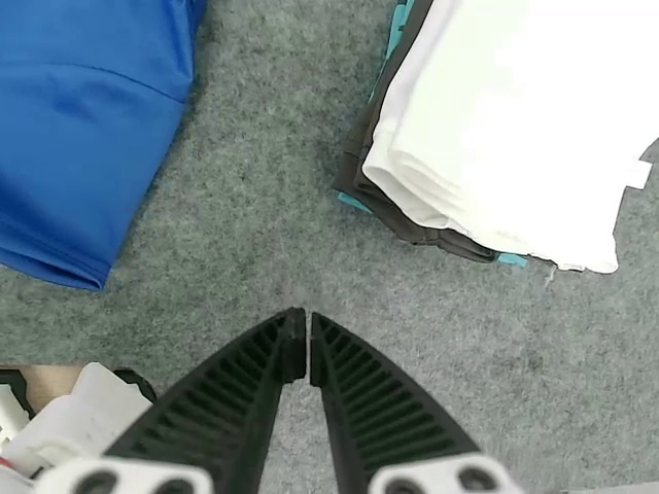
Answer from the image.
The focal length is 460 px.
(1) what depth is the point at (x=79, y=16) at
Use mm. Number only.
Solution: 205
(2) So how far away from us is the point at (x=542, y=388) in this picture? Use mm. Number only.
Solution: 332
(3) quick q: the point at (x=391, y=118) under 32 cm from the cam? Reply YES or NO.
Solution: YES.
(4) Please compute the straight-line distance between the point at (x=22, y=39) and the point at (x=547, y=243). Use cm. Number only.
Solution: 26.3
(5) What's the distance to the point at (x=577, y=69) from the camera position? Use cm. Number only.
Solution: 23.0
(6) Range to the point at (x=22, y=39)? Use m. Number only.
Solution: 0.200
